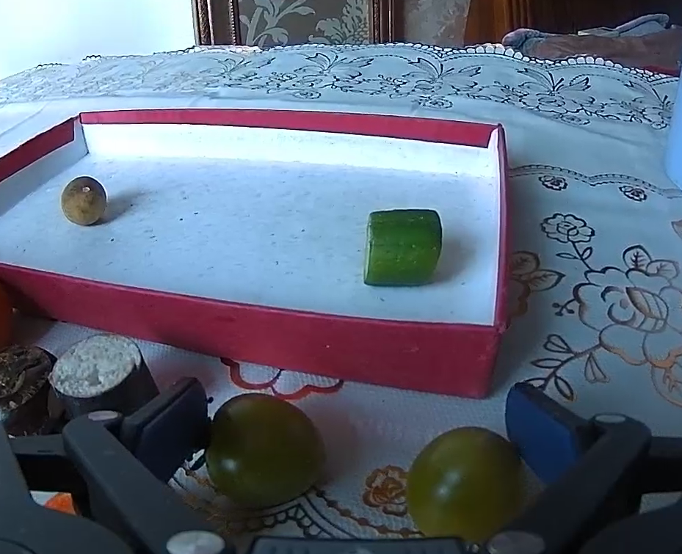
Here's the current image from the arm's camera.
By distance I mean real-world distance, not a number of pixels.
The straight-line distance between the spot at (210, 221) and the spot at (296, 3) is 80.6 cm.
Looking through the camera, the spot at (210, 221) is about 29.0 cm away.
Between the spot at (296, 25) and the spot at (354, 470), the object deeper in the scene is the spot at (296, 25).
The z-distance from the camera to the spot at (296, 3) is 93.5 cm.
